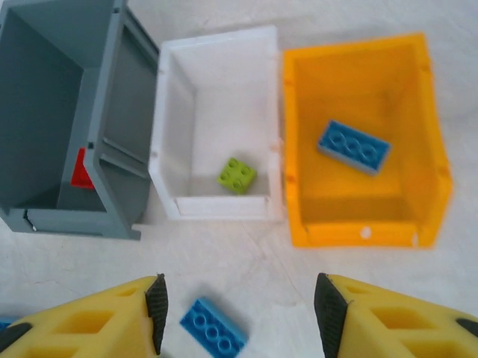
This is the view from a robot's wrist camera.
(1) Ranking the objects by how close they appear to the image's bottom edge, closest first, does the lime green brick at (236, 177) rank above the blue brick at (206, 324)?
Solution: no
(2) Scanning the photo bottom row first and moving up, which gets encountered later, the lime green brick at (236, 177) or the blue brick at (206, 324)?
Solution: the lime green brick
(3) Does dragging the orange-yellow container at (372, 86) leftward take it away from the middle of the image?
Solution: no
